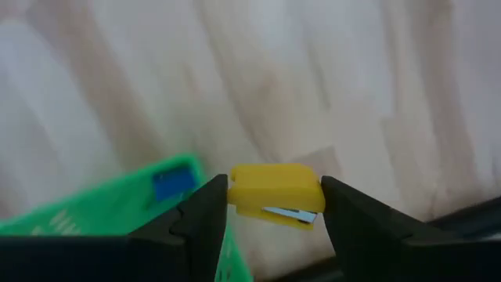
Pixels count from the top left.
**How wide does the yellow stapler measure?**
2.3 cm.

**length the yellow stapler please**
3.5 cm.

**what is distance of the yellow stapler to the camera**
9.0 cm.

